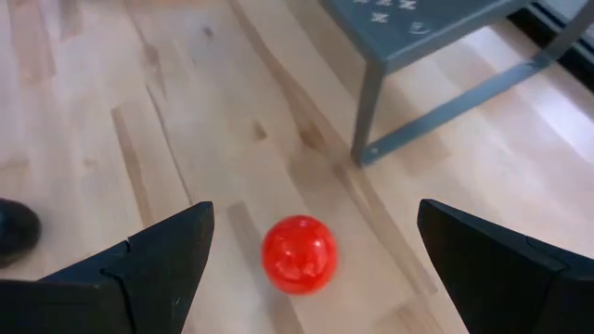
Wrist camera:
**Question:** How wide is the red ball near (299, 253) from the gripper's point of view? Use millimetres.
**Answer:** 52

